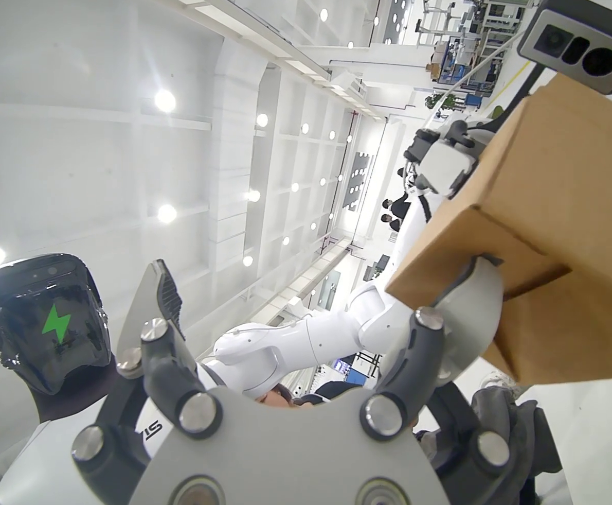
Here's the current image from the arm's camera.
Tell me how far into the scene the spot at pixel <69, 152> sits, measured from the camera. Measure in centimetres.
244.8 centimetres
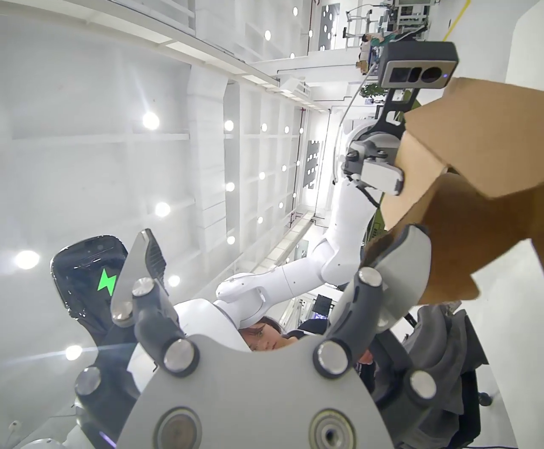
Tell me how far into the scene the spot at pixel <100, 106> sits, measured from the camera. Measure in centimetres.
264.7 centimetres
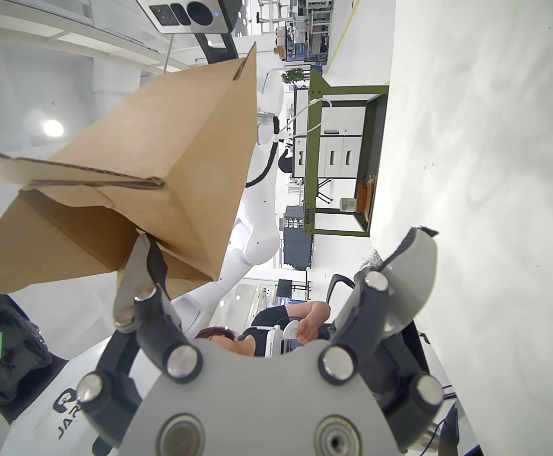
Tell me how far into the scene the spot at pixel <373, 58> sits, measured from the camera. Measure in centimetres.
160.4 centimetres
